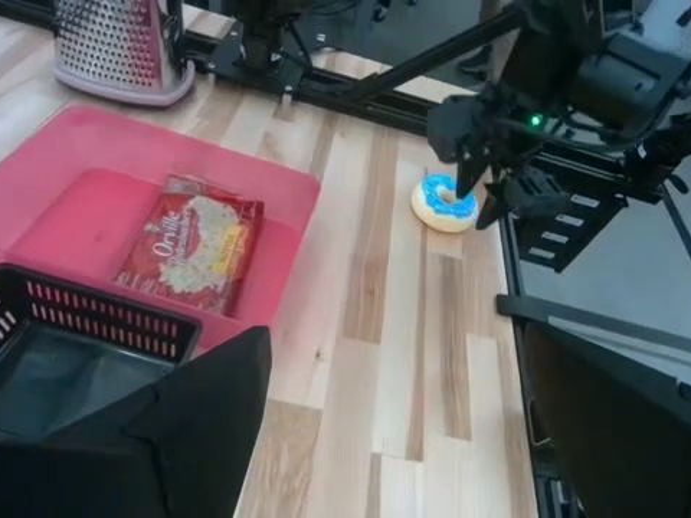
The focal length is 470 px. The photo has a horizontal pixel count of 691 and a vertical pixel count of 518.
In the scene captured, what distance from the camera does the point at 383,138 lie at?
2.189ft

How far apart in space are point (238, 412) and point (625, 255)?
250.9 cm

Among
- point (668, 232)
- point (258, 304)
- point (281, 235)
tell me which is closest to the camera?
point (258, 304)

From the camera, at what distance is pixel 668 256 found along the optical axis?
88.81 inches

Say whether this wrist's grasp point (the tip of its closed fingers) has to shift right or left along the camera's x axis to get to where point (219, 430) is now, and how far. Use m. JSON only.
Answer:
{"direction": "left", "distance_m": 0.034}

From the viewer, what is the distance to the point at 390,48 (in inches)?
107.56

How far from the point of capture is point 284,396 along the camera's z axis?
385mm

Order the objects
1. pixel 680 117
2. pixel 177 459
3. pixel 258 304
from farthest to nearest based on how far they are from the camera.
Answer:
pixel 680 117
pixel 258 304
pixel 177 459

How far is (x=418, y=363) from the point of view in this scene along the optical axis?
1.429 ft

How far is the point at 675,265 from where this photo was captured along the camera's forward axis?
2.226 m

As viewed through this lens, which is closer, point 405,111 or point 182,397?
point 182,397

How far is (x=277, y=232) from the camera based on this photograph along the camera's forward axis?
49.6 cm

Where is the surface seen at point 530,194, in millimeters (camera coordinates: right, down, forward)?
(165, -57, 409)

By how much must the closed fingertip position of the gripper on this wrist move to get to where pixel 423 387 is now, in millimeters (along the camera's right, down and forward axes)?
(58, 97, 312)

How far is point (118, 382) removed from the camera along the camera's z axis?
36.2 centimetres

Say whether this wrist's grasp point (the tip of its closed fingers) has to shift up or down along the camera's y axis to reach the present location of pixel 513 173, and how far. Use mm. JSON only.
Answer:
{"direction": "up", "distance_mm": 100}

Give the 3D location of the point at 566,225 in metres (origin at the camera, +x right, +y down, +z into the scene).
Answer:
(0.370, -0.057, 0.766)

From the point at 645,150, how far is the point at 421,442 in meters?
0.597

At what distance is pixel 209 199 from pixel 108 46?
24.0 centimetres

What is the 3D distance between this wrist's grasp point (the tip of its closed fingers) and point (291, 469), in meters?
0.283

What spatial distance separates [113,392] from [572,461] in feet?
1.159

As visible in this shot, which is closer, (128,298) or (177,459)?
(177,459)

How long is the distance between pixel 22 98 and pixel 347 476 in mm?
553

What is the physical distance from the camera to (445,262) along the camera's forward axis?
531 millimetres

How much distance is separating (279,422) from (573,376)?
32.1 cm

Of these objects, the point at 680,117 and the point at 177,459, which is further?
the point at 680,117

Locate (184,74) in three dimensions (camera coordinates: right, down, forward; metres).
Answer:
(-0.208, -0.240, 0.612)
